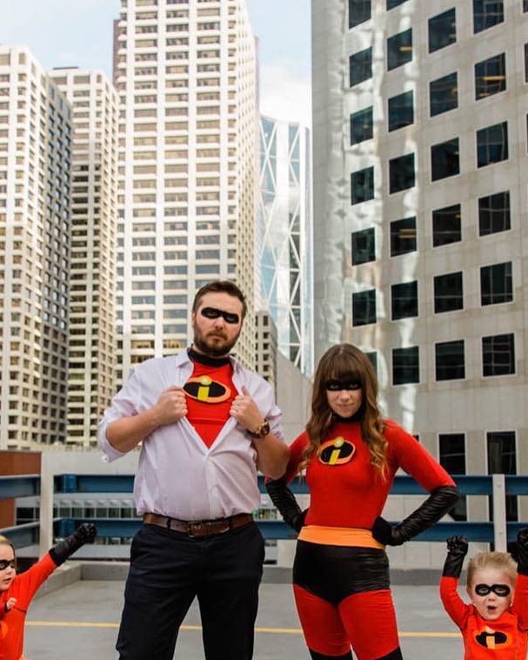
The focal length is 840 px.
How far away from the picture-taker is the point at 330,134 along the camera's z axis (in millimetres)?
46858

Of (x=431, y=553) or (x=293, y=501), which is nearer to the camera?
(x=293, y=501)

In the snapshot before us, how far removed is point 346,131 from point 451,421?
16.9 meters

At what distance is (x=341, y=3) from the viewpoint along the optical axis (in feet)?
155

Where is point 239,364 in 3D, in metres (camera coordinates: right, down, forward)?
(-0.11, 0.16, 3.79)

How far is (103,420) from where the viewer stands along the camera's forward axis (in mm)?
3461

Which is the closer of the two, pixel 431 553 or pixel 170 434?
pixel 170 434

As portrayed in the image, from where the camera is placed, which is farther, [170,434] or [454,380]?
[454,380]

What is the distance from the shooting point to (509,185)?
3837 centimetres

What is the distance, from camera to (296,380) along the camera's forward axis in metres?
43.6

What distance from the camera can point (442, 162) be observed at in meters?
41.3

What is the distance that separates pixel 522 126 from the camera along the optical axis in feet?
125

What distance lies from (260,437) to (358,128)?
4361 centimetres

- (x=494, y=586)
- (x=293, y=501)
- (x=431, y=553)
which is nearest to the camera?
(x=494, y=586)

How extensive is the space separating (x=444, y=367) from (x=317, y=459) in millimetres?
37521

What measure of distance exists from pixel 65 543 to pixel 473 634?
1.57m

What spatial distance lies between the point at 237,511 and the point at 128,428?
21.2 inches

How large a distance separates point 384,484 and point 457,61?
41.1m

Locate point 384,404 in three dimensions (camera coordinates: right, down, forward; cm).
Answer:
(592, 368, 4126)

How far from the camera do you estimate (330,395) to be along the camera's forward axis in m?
3.29

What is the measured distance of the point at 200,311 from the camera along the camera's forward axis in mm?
3439

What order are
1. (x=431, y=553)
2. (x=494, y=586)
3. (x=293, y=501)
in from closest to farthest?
1. (x=494, y=586)
2. (x=293, y=501)
3. (x=431, y=553)

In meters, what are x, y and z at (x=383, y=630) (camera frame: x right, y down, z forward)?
(0.44, 1.11, 3.06)
